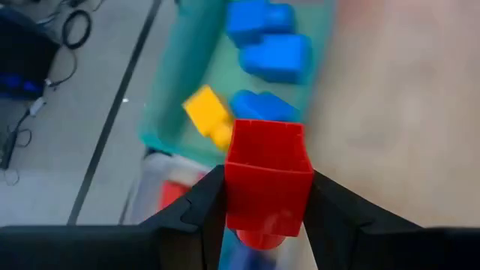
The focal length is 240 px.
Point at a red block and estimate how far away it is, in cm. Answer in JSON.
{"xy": [267, 182], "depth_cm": 8.7}
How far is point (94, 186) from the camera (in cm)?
141.9
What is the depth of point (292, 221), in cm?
9.3
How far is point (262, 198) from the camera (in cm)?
9.0
